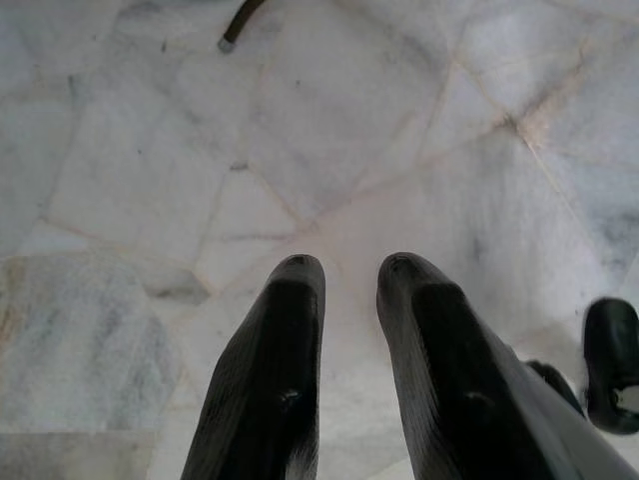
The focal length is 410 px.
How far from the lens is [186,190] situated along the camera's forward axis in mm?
750

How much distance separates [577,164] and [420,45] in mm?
331

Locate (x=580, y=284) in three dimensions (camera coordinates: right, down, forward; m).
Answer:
(0.404, 0.070, 0.635)

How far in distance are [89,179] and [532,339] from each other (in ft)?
2.87

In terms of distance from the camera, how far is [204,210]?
2.418 feet

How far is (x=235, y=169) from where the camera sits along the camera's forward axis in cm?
73.5

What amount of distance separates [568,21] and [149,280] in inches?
33.90

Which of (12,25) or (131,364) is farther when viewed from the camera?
(12,25)

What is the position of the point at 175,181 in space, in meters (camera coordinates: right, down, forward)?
(-0.281, -0.110, 0.758)

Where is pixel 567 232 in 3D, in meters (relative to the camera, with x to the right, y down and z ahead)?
(0.389, -0.012, 0.645)

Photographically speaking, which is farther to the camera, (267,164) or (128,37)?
(128,37)

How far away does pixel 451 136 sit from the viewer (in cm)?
68.3

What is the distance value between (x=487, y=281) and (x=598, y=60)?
411 mm

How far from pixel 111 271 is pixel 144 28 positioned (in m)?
0.51

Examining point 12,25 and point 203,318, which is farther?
point 12,25

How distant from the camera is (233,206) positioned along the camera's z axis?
0.73 m

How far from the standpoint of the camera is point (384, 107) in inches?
27.76

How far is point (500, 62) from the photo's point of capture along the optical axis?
68.6 cm

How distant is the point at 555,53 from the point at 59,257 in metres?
0.98

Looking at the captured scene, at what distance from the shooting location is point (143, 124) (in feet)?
2.63

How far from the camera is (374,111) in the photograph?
2.319ft
